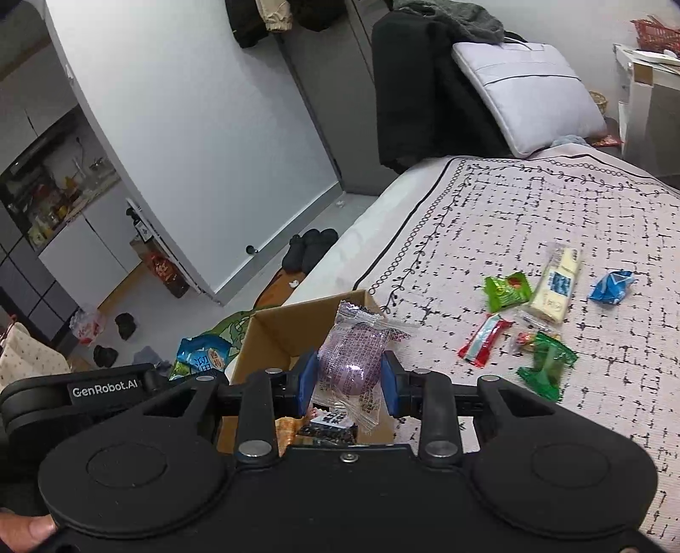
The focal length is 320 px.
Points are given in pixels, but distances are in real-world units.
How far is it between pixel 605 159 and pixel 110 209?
2.67m

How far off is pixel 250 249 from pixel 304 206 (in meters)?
0.38

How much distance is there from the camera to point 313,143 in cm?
156.8

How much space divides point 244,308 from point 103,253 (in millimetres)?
1527

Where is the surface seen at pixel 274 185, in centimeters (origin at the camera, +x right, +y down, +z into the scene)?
(-36.4, -46.2, 147.3)

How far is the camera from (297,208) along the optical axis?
5.254ft

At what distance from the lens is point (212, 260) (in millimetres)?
1339

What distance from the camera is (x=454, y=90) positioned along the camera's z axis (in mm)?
531

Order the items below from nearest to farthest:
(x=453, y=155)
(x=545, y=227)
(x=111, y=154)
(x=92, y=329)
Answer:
(x=545, y=227) → (x=453, y=155) → (x=111, y=154) → (x=92, y=329)

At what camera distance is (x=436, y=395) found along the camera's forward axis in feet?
0.27

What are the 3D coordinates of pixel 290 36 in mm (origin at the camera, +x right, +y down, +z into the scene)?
(-276, -1157, 1168)

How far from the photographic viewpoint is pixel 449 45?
1.676 feet

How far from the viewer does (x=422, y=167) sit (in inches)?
25.67

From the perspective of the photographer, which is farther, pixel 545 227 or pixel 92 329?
pixel 92 329

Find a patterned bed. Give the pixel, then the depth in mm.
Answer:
(531, 212), 435 mm

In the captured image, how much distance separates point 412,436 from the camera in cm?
29.0

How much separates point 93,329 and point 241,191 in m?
1.55

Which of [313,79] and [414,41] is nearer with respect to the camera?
[414,41]
